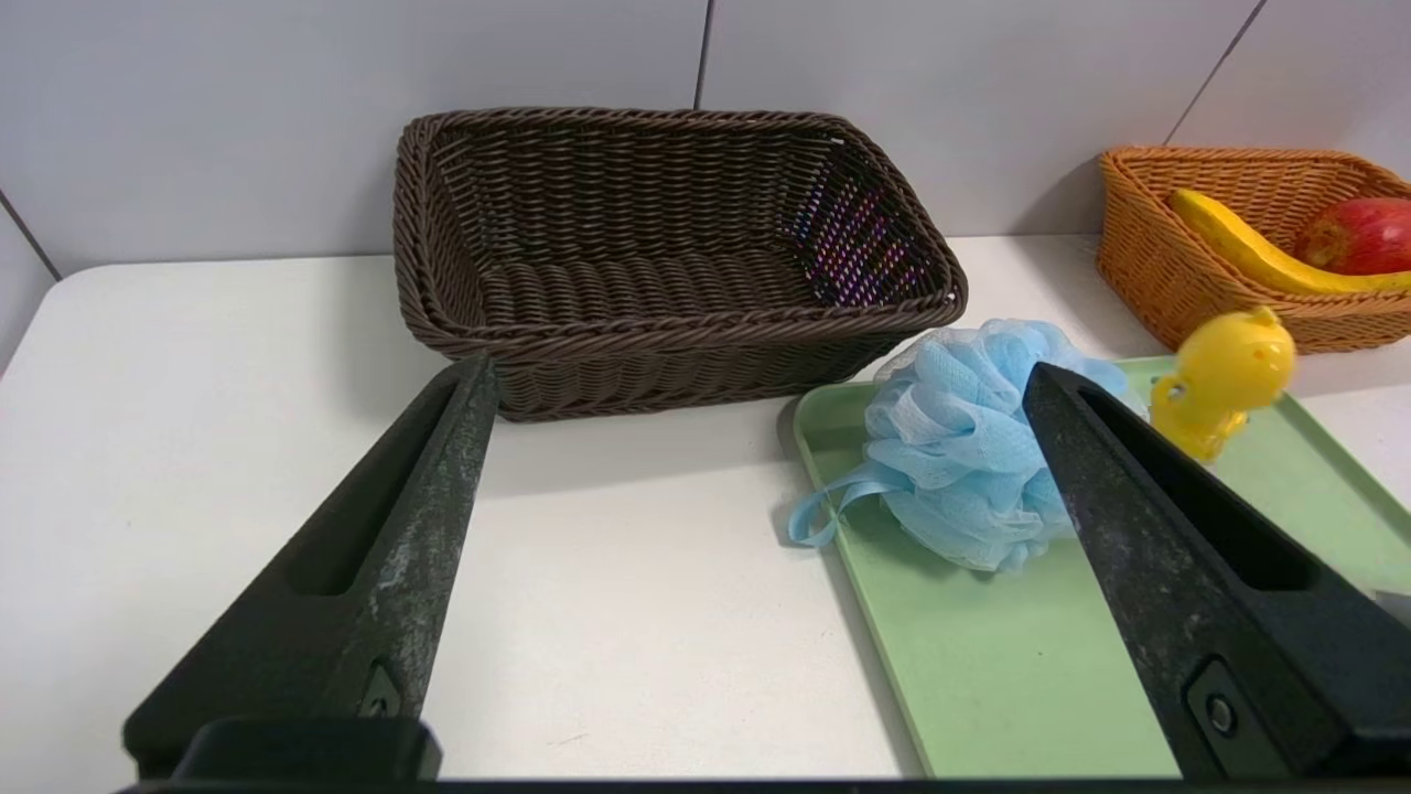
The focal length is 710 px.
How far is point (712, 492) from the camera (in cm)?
39.6
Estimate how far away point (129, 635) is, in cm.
30.5
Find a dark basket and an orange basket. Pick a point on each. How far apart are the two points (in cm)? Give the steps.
Dark basket: at (661, 330), depth ≈ 33.1 cm
Orange basket: at (1169, 266), depth ≈ 51.0 cm
Difference across the image ≈ 36.2 cm
Depth difference = 51.0 - 33.1 = 17.9 cm
Straight-line distance = √(difference across the image² + depth difference²) = √(36.2² + 17.9²) = 40.4 cm
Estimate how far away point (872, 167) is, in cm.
45.7
